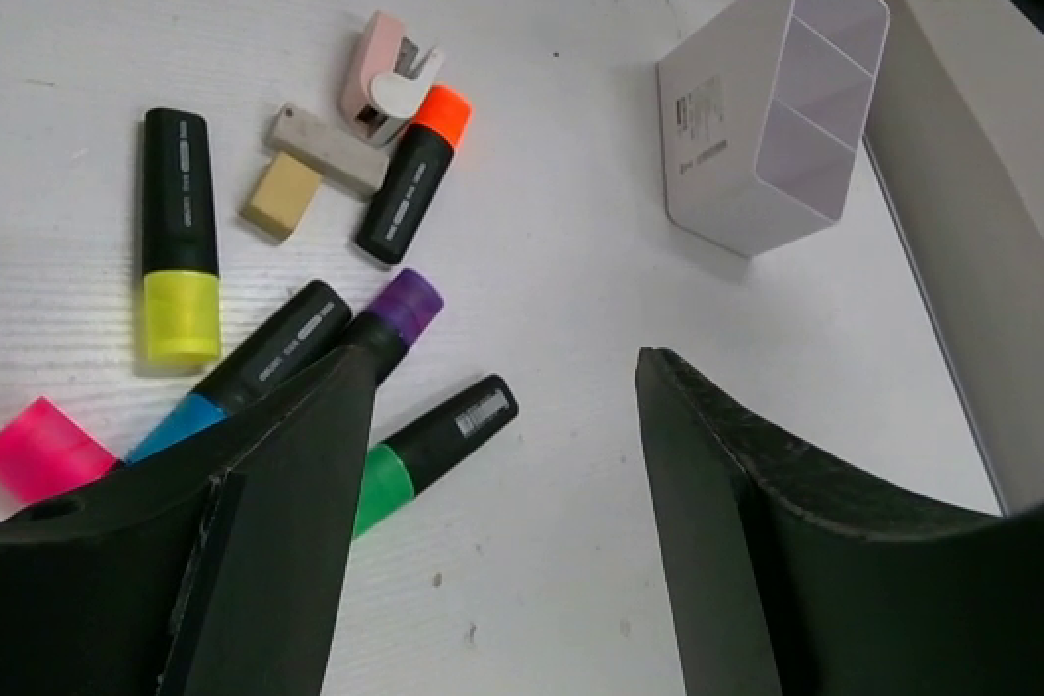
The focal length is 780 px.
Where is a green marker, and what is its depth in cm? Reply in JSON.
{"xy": [450, 432], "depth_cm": 33.9}
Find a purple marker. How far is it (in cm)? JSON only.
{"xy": [397, 316], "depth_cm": 34.0}
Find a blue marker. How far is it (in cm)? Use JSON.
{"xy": [310, 324], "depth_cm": 31.5}
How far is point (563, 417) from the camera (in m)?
0.40
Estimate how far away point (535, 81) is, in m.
0.48
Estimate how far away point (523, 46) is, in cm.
48.2
